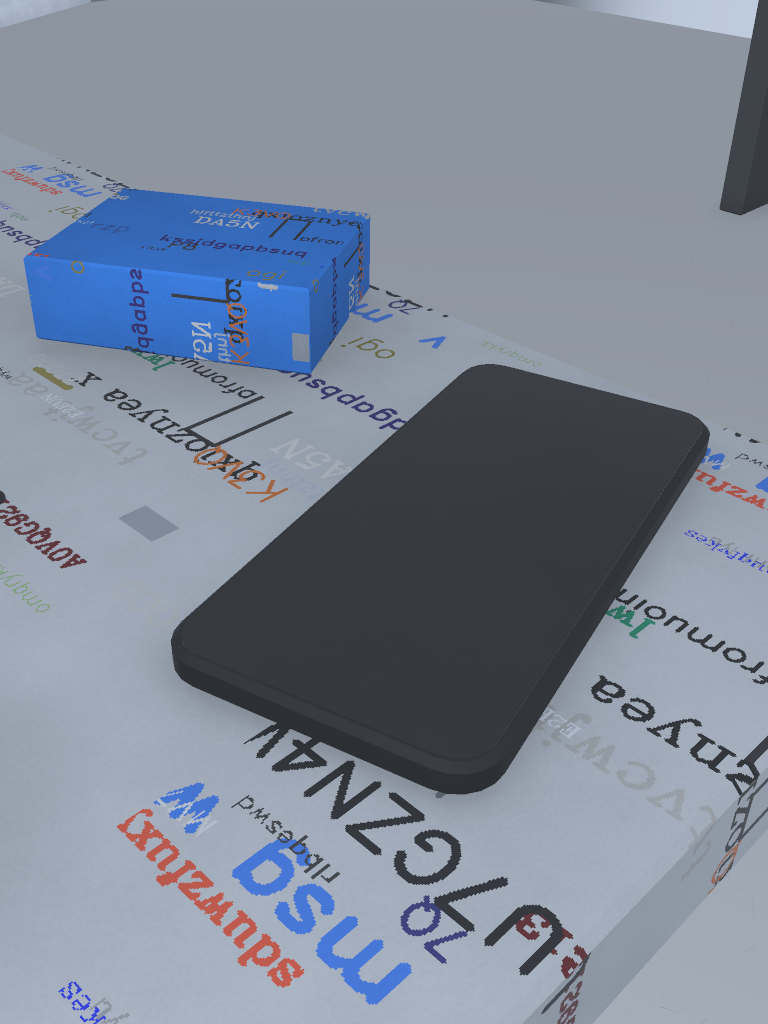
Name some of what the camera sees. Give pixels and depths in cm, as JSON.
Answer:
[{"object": "box", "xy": [202, 279], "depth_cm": 32.0}]

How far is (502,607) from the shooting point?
227mm

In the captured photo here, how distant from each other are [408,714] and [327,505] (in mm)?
70

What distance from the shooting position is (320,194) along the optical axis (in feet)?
9.27

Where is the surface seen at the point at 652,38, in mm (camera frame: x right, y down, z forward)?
(1089, -1921, 4530)

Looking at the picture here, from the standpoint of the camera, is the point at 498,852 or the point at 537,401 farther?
the point at 537,401

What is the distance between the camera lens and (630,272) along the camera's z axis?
2.43m

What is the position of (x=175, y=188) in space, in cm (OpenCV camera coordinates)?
(-53.1, -82.4, 284.5)

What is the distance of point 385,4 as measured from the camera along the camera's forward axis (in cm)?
505.7

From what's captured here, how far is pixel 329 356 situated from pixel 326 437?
4.9 centimetres

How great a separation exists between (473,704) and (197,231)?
0.20 m

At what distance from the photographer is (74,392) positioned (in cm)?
31.7

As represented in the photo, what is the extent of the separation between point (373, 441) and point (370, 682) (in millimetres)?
103

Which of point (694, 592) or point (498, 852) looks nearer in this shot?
point (498, 852)

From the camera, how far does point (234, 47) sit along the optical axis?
13.932 feet

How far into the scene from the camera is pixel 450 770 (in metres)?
0.19

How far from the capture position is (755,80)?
2.59 meters

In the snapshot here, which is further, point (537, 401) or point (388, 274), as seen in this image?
point (388, 274)
